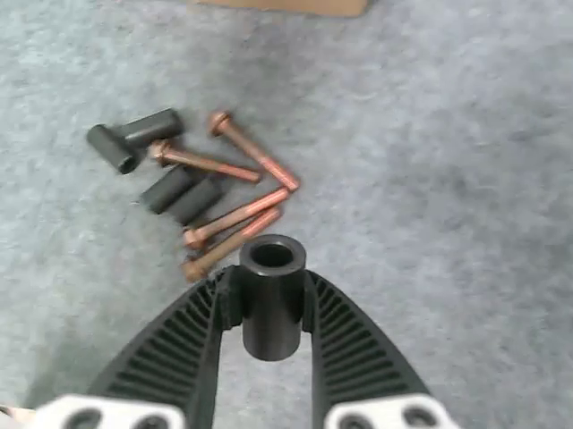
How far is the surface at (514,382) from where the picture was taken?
The camera is separated from the surface at (514,382) by 25.2 centimetres.
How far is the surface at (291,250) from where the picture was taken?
The camera is separated from the surface at (291,250) by 12.7 centimetres.
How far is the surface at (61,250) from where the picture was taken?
The camera is separated from the surface at (61,250) by 28.5 centimetres.
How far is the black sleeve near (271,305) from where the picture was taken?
The camera is separated from the black sleeve near (271,305) by 12.0 centimetres.
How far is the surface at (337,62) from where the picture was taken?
The camera is separated from the surface at (337,62) by 27.9 centimetres.
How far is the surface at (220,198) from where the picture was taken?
The camera is separated from the surface at (220,198) by 27.8 centimetres.
